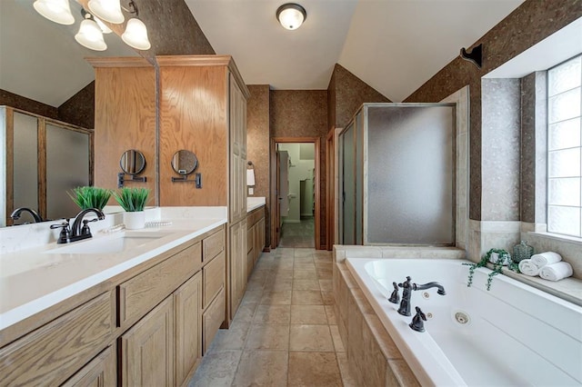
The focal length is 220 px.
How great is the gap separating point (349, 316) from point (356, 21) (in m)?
2.80

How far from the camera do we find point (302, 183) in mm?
7422

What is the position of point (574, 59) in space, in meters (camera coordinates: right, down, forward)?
(1.77, -0.84, 1.39)

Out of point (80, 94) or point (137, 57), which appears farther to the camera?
point (137, 57)

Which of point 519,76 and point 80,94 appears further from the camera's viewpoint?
point 519,76

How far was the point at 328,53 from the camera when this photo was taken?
301 centimetres

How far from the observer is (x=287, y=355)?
151 centimetres

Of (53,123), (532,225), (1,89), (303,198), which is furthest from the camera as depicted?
(303,198)

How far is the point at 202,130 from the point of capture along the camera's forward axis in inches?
70.3

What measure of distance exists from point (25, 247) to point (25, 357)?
27.6 inches

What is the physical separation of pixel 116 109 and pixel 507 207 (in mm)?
2865

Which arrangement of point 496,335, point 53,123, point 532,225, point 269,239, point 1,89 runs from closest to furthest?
point 1,89 < point 53,123 < point 496,335 < point 532,225 < point 269,239

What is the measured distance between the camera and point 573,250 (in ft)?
4.38

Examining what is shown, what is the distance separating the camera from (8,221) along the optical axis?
0.88 meters

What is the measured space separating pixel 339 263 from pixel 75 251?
1632 millimetres

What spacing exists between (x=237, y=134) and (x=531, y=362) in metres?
2.41

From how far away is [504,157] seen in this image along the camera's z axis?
1.66 meters

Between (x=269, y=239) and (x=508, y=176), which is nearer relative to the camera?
(x=508, y=176)

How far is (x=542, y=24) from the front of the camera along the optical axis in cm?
124

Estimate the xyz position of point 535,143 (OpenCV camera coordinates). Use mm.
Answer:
(1716, -355, 1562)

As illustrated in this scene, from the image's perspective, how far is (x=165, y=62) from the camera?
1766 mm

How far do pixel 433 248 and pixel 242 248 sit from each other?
1.73 m

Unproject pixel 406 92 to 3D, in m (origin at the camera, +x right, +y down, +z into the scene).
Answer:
(1.41, -1.25, 2.73)
